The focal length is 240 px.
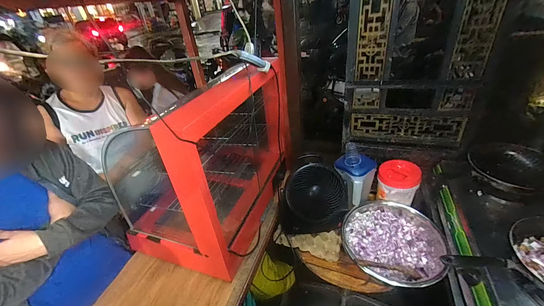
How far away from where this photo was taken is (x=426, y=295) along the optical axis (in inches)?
51.14

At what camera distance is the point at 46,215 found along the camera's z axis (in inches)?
27.14

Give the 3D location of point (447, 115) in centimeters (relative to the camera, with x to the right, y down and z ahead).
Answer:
(81.3, -17.3, 111.6)

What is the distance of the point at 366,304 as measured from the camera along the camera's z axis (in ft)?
4.595

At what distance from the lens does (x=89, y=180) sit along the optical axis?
79.9 cm

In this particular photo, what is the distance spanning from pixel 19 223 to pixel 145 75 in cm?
128.7

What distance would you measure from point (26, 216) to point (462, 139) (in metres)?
1.673

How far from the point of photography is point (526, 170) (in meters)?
0.978

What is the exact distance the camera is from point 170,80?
5.730ft

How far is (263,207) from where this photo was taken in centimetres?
105.1

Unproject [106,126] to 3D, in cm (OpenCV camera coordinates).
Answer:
(-80.8, -12.9, 117.6)

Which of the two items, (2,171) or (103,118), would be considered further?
(103,118)

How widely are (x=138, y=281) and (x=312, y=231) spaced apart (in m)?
0.715

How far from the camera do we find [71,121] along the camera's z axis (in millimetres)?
1057

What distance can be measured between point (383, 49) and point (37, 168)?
4.305 ft

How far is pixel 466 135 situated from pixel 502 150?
16.7 centimetres

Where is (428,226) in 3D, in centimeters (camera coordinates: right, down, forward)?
(63.4, 29.7, 97.9)

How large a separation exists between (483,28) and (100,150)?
1.700 meters

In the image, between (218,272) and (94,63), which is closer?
(218,272)

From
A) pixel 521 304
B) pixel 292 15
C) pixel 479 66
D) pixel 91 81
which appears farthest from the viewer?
pixel 91 81

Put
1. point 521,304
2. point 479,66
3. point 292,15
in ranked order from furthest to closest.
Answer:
point 479,66
point 292,15
point 521,304

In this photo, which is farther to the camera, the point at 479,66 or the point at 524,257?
the point at 479,66

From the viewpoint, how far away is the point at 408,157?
47.62 inches
